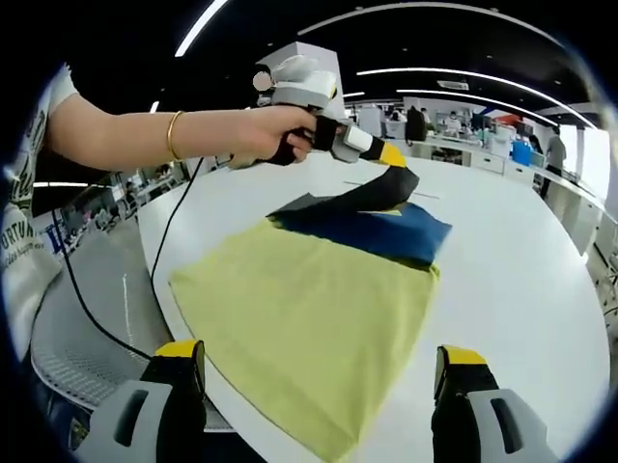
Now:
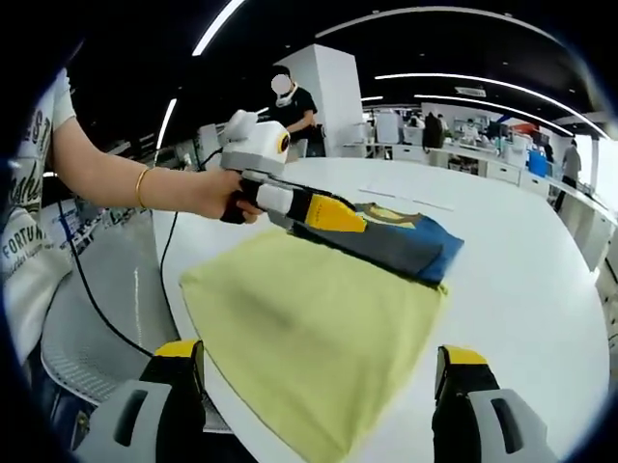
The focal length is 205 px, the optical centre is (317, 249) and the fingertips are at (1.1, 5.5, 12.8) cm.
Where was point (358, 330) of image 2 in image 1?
[353, 316]
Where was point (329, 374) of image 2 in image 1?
[328, 363]
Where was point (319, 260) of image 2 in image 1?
[308, 251]
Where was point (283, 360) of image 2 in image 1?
[280, 351]
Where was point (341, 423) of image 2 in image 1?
[346, 412]
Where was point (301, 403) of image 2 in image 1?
[303, 394]
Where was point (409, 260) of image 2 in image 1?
[399, 246]
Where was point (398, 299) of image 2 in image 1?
[390, 283]
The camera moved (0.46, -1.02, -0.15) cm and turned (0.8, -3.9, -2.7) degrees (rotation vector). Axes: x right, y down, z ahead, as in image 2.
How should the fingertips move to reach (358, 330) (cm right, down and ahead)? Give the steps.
Same point in image 1: (353, 316)
Lens distortion: small
With the camera's turn undone = (353, 316) rotated by (-0.8, 3.9, 2.7) degrees = (364, 322)
Disparity in y = 322 − 330 = -8 px, too small to triangulate
Estimated depth ≈ 19.5 cm
Right of the camera ≈ 4.2 cm
Down from the camera ≈ 8.3 cm
Offset = (right, down, depth) − fingertips = (4.2, 8.3, 19.5) − (1.1, 5.5, 12.8) = (3.1, 2.8, 6.7) cm
Is that point where the fingertips would close? no
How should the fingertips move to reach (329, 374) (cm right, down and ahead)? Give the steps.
Same point in image 1: (328, 363)
Lens distortion: too large to triangulate
Estimated depth ≈ 15.9 cm
Right of the camera ≈ 1.1 cm
Down from the camera ≈ 11.3 cm
Offset = (right, down, depth) − fingertips = (1.1, 11.3, 15.9) − (1.1, 5.5, 12.8) = (0.0, 5.8, 3.1) cm
Is that point where the fingertips would close? no
